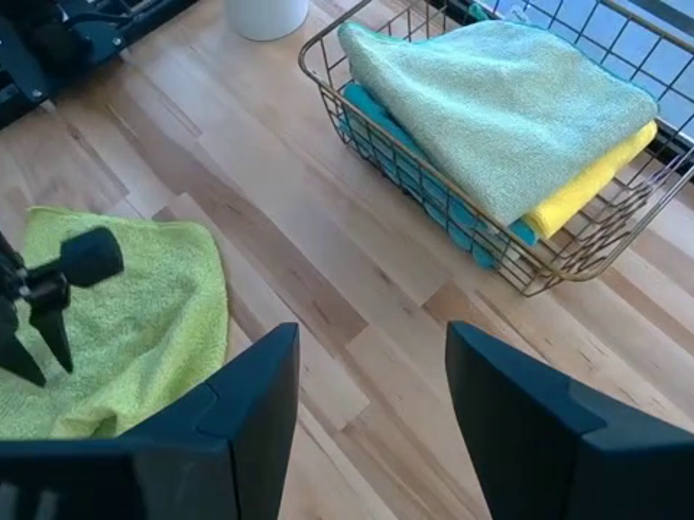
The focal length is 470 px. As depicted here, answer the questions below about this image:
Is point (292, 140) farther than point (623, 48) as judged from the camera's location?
Yes

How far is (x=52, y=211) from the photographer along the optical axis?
480 mm

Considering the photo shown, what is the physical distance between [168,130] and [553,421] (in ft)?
1.744

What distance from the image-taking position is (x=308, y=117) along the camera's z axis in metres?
0.513

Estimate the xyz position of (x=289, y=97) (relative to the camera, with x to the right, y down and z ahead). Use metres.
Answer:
(-0.064, -0.182, 0.525)

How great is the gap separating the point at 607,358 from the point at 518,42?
0.918ft

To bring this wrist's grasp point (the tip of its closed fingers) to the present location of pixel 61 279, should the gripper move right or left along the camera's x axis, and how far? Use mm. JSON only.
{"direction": "left", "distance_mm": 211}

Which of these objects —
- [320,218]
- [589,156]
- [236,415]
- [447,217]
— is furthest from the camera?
[320,218]

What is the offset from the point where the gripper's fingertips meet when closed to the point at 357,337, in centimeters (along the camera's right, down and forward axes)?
(0.2, 4.9, 30.8)

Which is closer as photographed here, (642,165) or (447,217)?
(447,217)

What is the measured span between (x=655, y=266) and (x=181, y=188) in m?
0.462

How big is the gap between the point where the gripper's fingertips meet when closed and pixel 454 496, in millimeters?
313

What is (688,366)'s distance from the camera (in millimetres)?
394

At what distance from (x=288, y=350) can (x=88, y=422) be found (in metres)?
0.392

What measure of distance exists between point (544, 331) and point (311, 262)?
0.710 ft

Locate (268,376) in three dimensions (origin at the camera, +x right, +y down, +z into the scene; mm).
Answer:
(-13, 19, 76)

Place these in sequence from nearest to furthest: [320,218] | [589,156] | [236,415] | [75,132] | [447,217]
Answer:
1. [236,415]
2. [589,156]
3. [447,217]
4. [320,218]
5. [75,132]

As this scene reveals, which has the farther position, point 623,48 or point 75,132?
point 75,132

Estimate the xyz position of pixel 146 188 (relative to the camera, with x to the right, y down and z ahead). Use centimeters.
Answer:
(-21.1, -7.5, 48.8)

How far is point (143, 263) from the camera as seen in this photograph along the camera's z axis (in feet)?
1.488

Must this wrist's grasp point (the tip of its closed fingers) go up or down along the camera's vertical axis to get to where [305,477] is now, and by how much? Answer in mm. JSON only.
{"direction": "down", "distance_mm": 155}

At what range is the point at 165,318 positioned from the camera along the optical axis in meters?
0.433

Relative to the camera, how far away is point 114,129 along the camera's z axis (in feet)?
1.709

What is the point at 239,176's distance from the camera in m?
0.488

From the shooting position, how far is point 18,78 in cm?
51.5

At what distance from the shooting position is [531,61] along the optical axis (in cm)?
38.8

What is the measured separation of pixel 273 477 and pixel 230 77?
538 millimetres
